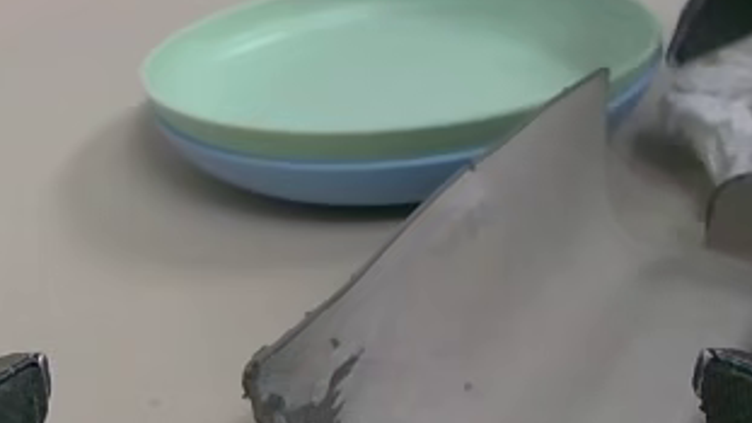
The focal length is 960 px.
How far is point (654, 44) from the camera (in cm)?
29.7
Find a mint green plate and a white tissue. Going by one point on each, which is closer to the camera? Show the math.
Mint green plate: at (293, 83), depth ≈ 38.5 cm
White tissue: at (750, 105), depth ≈ 26.6 cm
Compare the depths: 26.6 < 38.5
Answer: white tissue
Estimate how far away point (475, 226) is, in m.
0.200
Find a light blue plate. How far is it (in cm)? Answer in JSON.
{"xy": [383, 180], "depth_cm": 27.8}
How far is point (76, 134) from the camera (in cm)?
38.1
